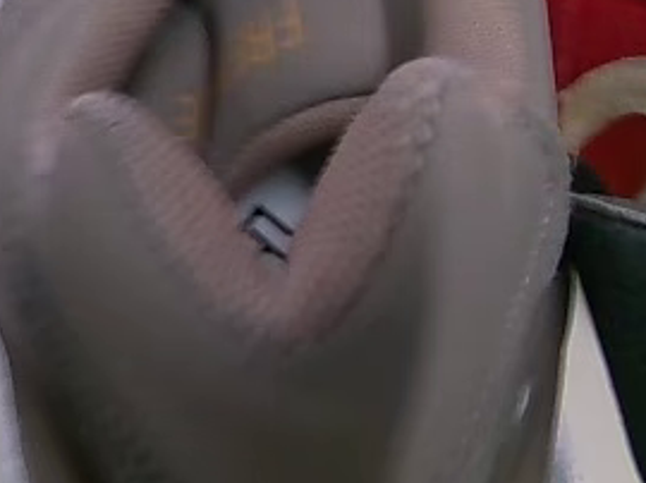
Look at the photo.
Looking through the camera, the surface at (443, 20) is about 10 cm away.
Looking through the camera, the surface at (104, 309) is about 7 cm away.
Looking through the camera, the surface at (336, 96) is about 10 cm away.
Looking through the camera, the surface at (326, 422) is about 7 cm away.
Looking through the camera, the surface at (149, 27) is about 10 cm away.
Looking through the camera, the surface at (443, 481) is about 8 cm away.
